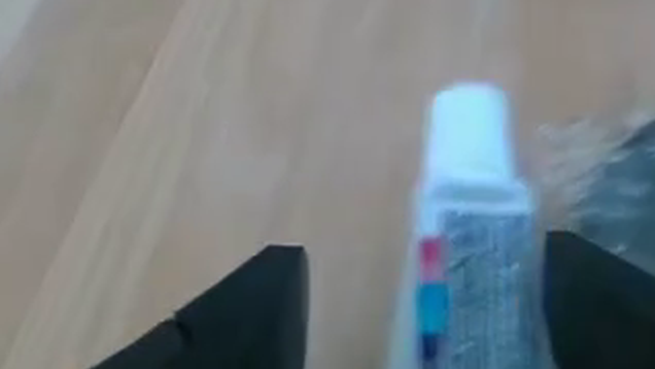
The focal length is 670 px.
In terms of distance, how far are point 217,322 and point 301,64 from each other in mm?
96

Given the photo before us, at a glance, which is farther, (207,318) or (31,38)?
(31,38)

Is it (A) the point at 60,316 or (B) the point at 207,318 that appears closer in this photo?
(B) the point at 207,318

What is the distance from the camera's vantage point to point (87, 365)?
0.134 metres

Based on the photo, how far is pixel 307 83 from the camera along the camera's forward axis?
0.157 m

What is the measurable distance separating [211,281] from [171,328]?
0.063m

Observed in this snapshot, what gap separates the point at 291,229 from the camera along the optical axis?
0.139 meters

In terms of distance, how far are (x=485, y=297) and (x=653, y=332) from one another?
0.032 meters

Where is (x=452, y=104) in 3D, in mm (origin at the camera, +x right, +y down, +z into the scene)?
(24, -15, 125)

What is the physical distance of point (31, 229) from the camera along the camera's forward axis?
0.154 meters

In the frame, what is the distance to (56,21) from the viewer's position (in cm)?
18.8

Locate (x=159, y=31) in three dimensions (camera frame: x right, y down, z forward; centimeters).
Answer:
(-4.4, -4.1, 17.7)

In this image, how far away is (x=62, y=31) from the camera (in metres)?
0.185

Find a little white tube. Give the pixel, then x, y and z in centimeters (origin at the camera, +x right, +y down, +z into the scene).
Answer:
(474, 275), at (2.3, 1.4, 10.4)

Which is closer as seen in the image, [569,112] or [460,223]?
[460,223]

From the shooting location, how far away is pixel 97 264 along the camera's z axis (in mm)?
145

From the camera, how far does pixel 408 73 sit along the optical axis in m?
0.152

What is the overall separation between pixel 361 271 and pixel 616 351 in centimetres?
5.8
